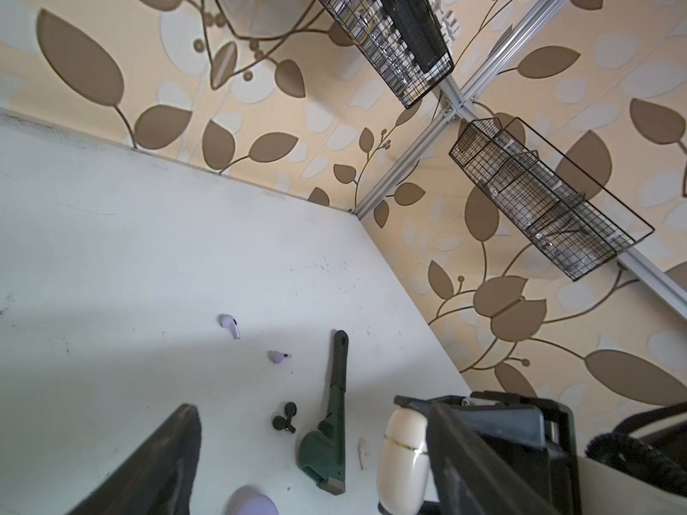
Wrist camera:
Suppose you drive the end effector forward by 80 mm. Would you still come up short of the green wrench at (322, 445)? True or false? true
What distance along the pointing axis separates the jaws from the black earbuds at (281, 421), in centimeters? about 15.6 cm
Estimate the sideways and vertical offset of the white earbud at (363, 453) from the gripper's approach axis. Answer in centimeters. right: 6.8 cm and down: 30.5 cm
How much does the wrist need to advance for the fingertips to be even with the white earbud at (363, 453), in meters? about 0.173 m
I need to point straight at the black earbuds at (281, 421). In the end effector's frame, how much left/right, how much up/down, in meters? left: 0.036 m and down: 0.218 m
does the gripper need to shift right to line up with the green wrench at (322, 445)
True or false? true
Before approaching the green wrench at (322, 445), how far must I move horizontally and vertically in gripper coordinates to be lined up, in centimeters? right: 1.1 cm and down: 24.1 cm
